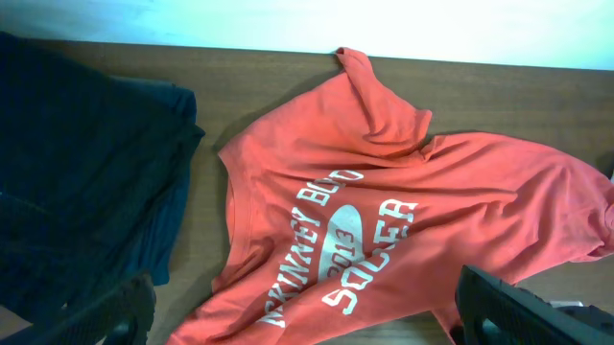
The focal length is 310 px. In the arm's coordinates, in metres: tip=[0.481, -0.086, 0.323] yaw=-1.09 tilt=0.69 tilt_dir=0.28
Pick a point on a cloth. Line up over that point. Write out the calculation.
Cloth: at (99, 145)
Spot straight below the gripper: (267, 251)
Gap right in the image ≈ -0.190 m
Gap up in the image ≈ 0.115 m
Image right, in the arm's axes = (cos(yaw), sin(yaw)) = (cos(-1.09), sin(-1.09)) = (0.462, -0.887)
Image up, in the arm's axes = (-sin(yaw), cos(yaw)) = (0.887, 0.462)
Move = gap right × image right + gap up × image up = -0.190 × (0.462, -0.887) + 0.115 × (0.887, 0.462) = (0.014, 0.222) m
Goal = tip + move = (0.481, -0.086) + (0.014, 0.222) = (0.495, 0.136) m
Distance to move = √(0.014² + 0.222²) = 0.222 m
Lined up already (within 0.02 m)? 0.222 ≥ 0.02, so no
